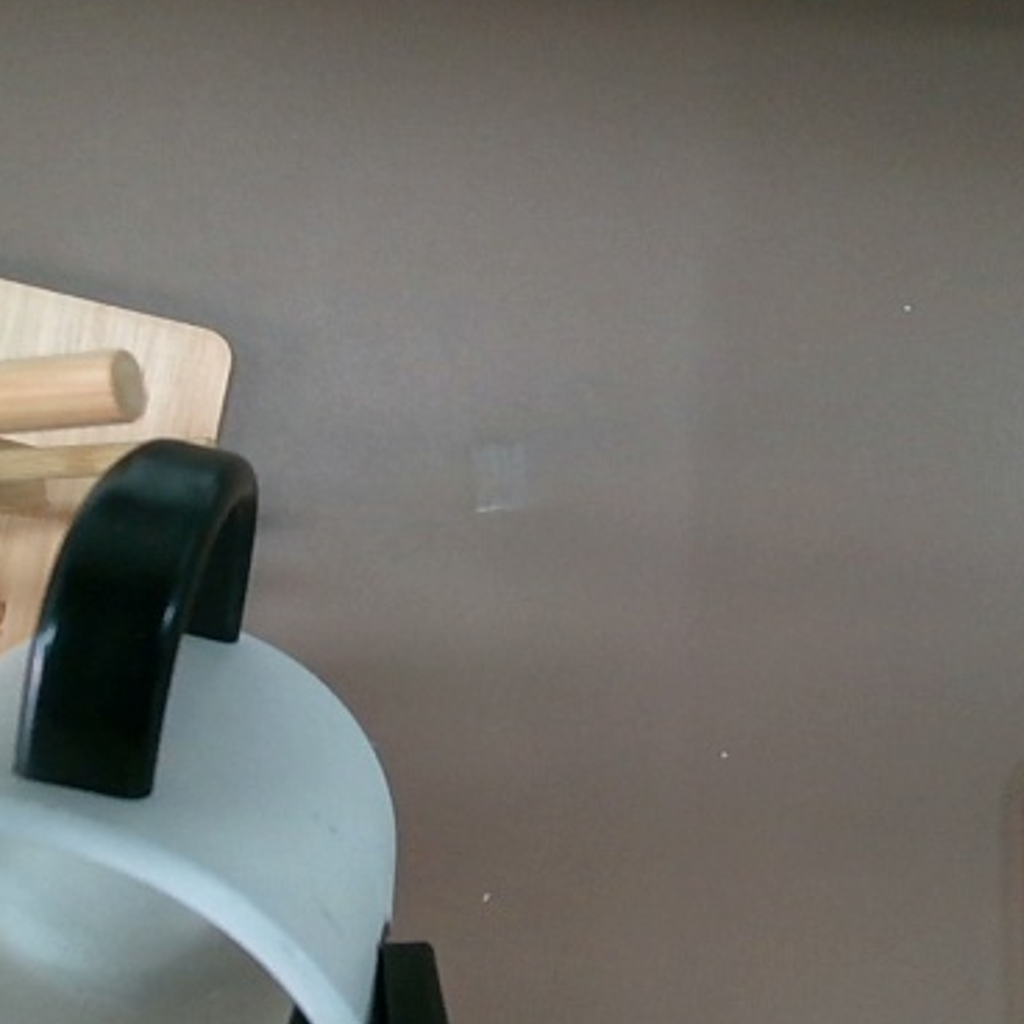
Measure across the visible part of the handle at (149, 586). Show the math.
True size ~ 4.5 cm
Endpoints: (91, 792), (190, 444)
Size in the image = sqrt((190 - 91)**2 + (792 - 444)**2) = 362 px
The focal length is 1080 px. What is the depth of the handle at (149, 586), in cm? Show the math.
Depth = focal length * true size / size in the image = 1080 * 4.5 / 362 = 13.4 cm
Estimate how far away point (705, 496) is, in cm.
50.6
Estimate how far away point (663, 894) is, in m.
0.518
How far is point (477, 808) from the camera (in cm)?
49.9
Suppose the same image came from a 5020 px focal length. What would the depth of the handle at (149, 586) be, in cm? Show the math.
Depth = focal length * true size / size in the image = 5020 * 4.5 / 362 = 62.4 cm
